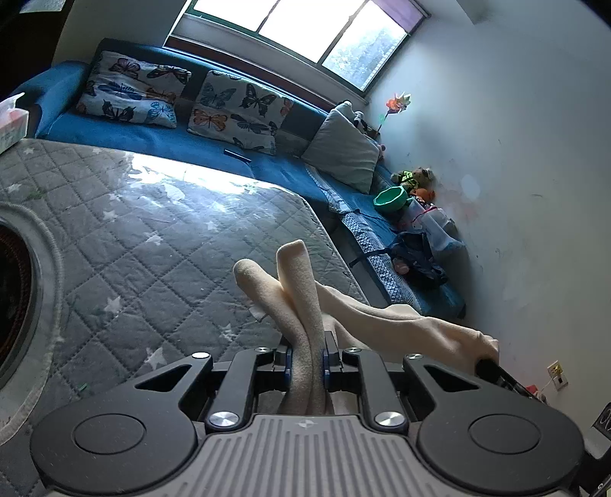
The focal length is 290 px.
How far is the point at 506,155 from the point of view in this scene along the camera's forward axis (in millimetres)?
1535

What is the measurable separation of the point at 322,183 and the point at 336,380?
1869mm

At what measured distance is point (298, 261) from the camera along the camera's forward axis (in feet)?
0.47

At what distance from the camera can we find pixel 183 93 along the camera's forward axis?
4.492 ft

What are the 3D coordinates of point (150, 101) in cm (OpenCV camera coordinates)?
(-87.3, -92.8, 119.4)

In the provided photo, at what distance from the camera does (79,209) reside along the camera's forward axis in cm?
28.5

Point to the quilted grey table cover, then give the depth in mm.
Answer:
(153, 245), 328 mm

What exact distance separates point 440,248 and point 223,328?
1.71 m

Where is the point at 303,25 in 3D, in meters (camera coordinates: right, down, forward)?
(-0.035, -2.290, 1.946)

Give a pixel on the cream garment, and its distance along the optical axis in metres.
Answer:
(386, 321), 0.218 metres

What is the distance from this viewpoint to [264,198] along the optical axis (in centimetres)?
56.8

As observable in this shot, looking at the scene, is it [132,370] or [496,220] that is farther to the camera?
[496,220]

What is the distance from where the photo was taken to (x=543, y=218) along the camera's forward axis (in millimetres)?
1333

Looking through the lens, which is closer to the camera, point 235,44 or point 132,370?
point 132,370

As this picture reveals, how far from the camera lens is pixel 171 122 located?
4.195 feet

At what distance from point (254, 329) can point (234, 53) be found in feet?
8.20

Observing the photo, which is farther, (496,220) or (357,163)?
(357,163)

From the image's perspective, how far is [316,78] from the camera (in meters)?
2.32

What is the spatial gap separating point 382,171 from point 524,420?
247.6 centimetres
